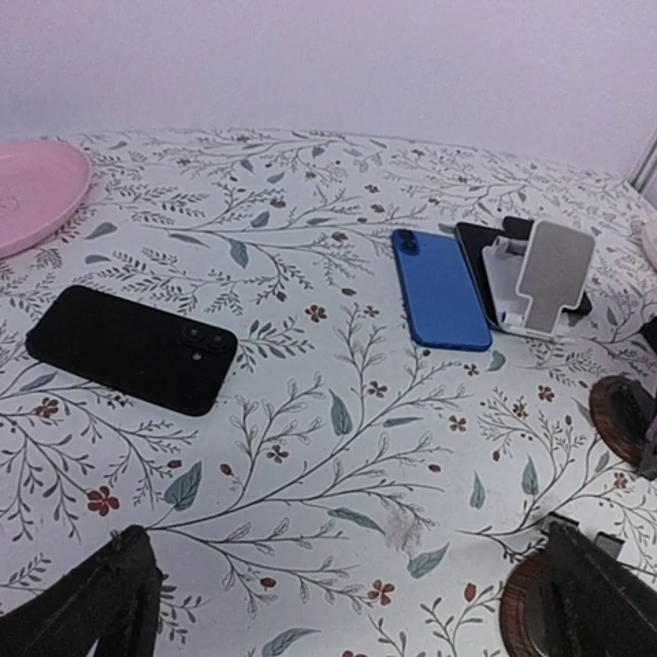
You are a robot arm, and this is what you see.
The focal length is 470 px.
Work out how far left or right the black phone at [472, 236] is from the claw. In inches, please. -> Estimate: 5 in to the right.
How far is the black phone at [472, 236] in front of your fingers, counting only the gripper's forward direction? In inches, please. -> That'd be 16 in.
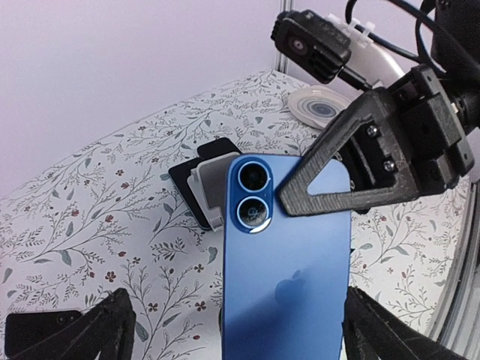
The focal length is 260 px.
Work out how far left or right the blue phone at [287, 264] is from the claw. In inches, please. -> Estimate: 1 in to the right.
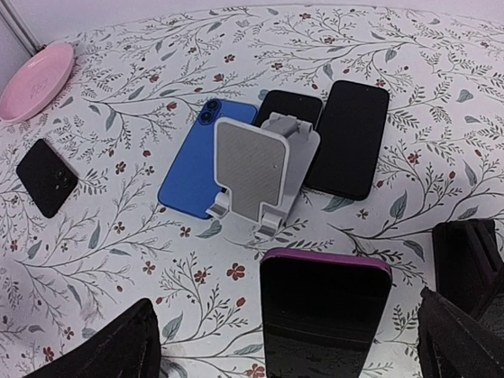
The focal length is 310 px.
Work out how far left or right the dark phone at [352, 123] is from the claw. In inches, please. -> Estimate: 3 in to the right.
